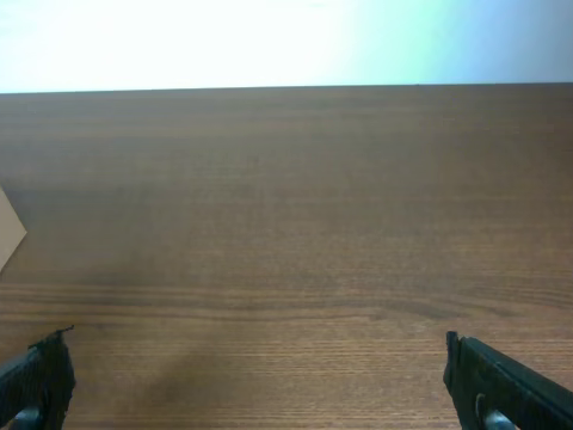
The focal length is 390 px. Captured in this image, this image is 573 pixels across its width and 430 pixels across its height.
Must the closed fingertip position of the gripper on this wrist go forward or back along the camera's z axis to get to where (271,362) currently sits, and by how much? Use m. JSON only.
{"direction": "forward", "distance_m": 0.159}

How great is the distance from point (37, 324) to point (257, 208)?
0.203 meters

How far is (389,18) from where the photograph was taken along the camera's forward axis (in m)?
0.551

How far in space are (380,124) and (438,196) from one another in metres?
0.154

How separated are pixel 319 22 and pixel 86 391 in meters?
0.523

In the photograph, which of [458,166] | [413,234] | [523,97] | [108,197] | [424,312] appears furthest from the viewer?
[523,97]

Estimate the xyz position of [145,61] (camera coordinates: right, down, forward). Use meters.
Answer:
(-0.211, -0.228, 0.561)

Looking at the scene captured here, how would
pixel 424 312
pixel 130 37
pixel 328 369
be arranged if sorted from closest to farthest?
pixel 328 369
pixel 424 312
pixel 130 37

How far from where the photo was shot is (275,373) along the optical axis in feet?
0.813

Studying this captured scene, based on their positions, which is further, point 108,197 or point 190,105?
point 190,105

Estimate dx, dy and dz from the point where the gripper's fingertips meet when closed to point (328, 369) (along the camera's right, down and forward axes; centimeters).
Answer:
(3.3, 6.5, 15.7)

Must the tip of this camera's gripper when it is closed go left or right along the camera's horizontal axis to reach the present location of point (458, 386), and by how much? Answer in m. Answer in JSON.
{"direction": "right", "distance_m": 0.046}

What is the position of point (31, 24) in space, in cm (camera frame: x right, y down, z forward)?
(-35.8, -26.7, 51.6)

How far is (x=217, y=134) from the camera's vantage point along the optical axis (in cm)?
48.1

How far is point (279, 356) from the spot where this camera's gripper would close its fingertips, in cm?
17.2

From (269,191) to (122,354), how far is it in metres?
0.204

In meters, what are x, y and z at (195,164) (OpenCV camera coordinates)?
(-0.103, -0.057, 0.428)

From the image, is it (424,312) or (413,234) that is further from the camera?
(413,234)

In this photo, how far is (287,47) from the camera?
565mm

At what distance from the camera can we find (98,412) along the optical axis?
223 mm

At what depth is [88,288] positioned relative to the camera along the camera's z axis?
29.2 centimetres

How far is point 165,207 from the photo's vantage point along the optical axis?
36.9 centimetres

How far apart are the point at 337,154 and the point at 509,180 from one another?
181 mm

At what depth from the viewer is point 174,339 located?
0.860 ft

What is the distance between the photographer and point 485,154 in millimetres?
458

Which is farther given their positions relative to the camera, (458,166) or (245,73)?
(245,73)

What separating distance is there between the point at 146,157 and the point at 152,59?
20.9 centimetres
